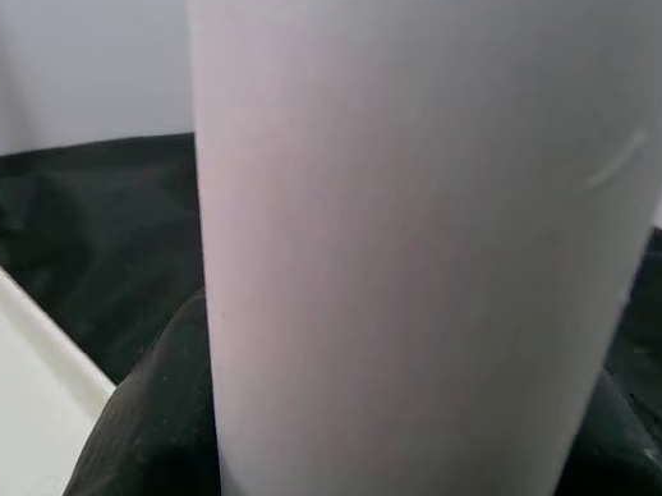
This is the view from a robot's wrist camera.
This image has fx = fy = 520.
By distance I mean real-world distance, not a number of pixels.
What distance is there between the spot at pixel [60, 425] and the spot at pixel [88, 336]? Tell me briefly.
Approximately 5.7 centimeters.
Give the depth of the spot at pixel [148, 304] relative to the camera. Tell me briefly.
It's about 27.0 centimeters away.
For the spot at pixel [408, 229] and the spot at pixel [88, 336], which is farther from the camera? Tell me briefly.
The spot at pixel [88, 336] is the more distant one.
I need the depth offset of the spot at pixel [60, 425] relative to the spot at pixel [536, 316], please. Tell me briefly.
by 14.0 centimeters
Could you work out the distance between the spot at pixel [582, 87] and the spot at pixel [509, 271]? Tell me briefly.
Somewhere around 1.8 centimeters.
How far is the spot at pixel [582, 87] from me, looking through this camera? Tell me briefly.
4.6 centimeters or so.
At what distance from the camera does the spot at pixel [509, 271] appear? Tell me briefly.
Looks like 5.2 centimeters.
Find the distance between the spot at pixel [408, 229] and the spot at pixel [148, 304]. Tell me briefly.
About 24.6 centimeters.
